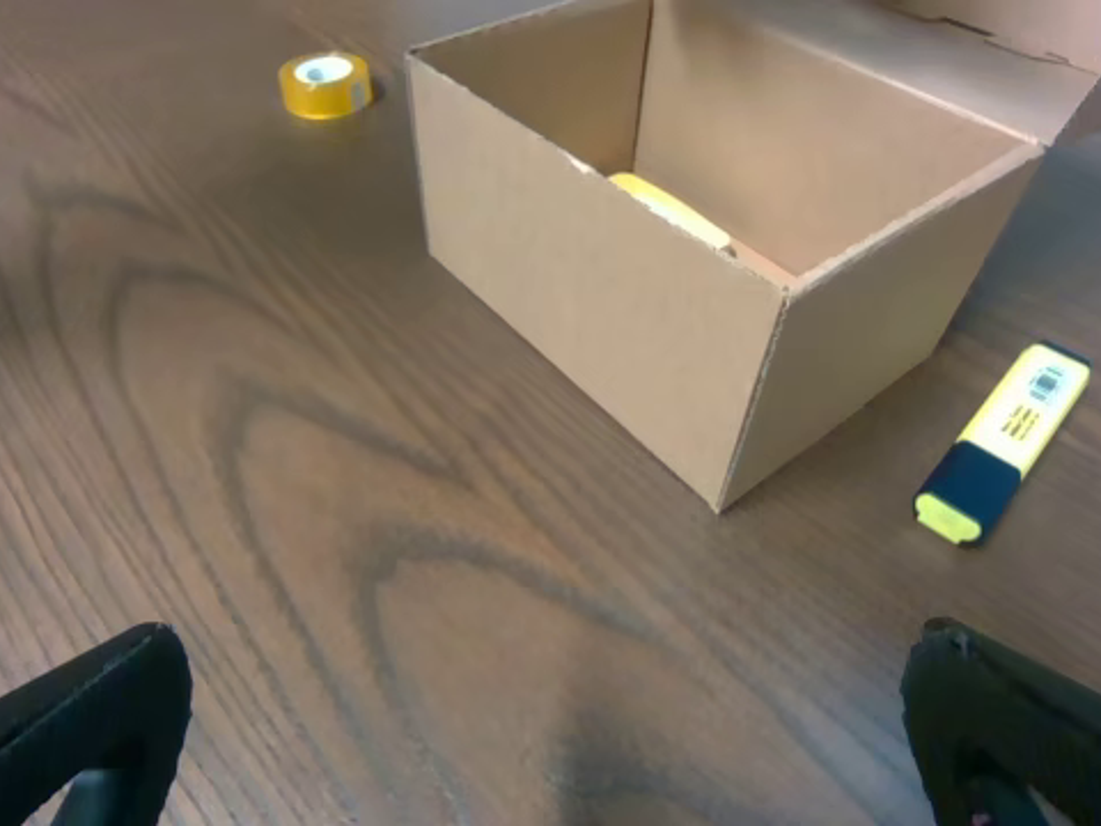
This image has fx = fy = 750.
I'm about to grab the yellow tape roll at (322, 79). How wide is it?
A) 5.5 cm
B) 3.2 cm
A) 5.5 cm
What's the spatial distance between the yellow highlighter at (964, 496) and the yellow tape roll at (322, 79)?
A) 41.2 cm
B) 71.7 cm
A) 41.2 cm
